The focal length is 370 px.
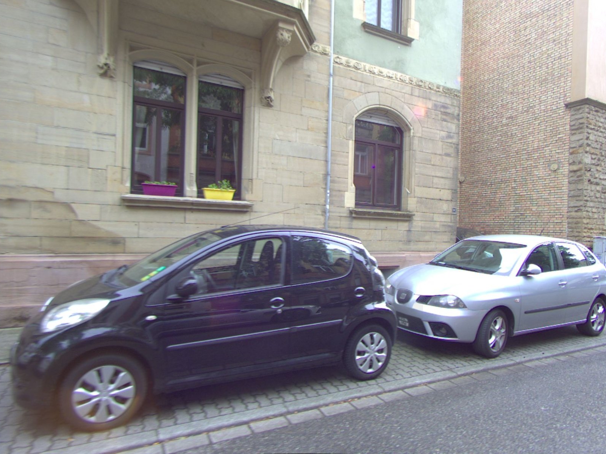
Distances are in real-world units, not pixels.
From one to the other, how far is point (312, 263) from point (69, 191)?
11.3 feet

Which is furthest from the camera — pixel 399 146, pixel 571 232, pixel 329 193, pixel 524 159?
pixel 524 159

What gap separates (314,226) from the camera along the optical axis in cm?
686

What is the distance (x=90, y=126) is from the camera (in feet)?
17.1

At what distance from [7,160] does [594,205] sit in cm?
1485

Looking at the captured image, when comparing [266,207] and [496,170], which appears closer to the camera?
[266,207]

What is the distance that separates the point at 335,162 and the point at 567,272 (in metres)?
4.15

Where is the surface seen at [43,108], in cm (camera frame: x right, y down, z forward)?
(-342, -151, 496)

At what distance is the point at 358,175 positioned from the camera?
11378 millimetres

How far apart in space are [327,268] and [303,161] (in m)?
3.19

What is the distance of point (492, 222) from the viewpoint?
13912mm

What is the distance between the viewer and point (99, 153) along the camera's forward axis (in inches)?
210

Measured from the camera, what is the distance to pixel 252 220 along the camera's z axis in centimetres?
629

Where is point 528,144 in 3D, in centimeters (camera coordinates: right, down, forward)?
(775, -272, 1276)

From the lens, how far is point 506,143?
1351cm

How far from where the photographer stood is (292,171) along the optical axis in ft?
21.8

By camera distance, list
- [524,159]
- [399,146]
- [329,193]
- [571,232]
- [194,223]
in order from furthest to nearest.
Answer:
[524,159] > [571,232] > [399,146] > [329,193] > [194,223]

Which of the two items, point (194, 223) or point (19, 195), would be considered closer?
point (19, 195)

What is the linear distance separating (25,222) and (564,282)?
735 cm

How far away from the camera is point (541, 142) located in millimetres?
12398

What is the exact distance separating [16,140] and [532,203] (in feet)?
45.5

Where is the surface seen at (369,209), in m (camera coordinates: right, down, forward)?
(1.33, -0.35, 7.53)

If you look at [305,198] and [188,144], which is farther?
[305,198]
